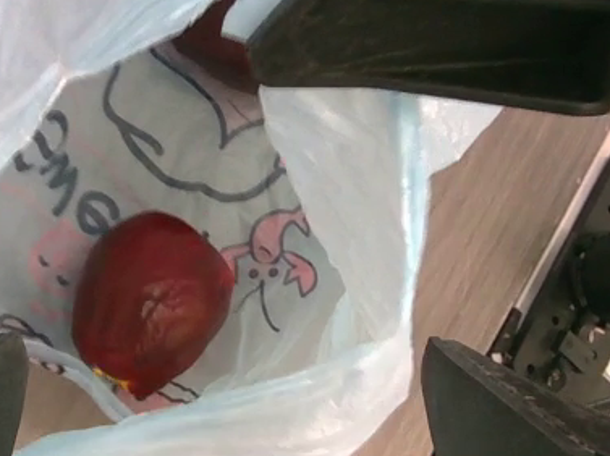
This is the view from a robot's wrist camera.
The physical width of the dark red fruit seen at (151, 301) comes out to 72 millimeters.
